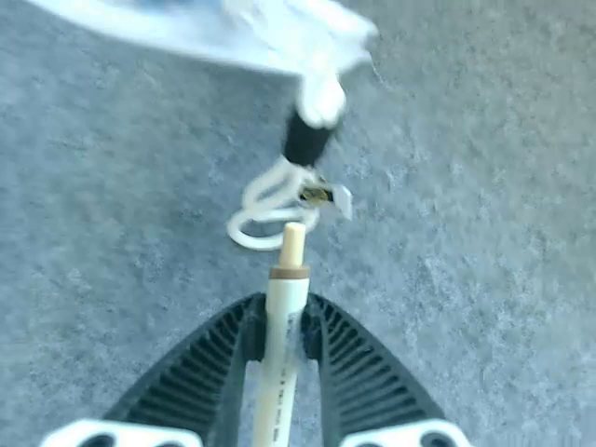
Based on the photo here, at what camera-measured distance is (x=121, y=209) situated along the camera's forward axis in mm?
240

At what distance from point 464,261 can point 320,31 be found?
0.605 ft

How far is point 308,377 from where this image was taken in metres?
0.219

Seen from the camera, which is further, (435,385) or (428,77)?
(428,77)

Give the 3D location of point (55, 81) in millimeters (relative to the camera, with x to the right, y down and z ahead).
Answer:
(-159, -89, 264)

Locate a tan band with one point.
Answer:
(290, 273)

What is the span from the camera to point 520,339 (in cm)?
23.8

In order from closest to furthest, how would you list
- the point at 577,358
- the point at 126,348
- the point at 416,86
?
the point at 126,348 < the point at 577,358 < the point at 416,86

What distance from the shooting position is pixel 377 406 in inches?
3.29

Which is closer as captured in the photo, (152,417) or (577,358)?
(152,417)

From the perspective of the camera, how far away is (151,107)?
0.867 feet

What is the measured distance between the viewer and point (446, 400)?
0.728 feet

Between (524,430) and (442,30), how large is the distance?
0.880ft

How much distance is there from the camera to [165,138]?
25.8 cm

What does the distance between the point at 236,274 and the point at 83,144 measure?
121 millimetres

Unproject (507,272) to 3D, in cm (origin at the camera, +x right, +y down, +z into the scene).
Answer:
(11.9, 2.9, 25.1)

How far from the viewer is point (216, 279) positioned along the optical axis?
0.231 m

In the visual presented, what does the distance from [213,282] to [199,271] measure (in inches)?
0.40
